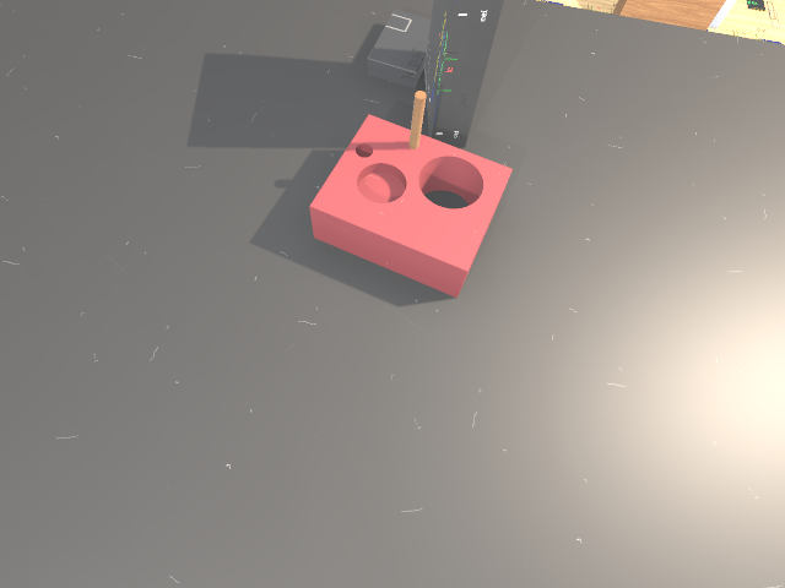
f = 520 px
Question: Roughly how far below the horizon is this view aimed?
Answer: about 64 deg

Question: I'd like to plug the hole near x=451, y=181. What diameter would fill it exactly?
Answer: about 52 millimeters

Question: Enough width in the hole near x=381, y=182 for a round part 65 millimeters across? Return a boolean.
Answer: false

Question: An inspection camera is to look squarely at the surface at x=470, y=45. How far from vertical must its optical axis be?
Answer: about 90 deg

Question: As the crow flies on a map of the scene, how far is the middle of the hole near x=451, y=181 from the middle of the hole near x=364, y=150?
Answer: about 74 millimeters

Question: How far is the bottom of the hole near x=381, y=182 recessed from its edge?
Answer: about 11 millimeters

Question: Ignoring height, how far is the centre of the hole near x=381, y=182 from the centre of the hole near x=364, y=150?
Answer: about 35 millimeters

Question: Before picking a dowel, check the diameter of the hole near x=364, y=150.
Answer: about 14 millimeters

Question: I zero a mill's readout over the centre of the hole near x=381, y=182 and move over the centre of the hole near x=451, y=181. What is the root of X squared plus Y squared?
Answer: about 55 millimeters

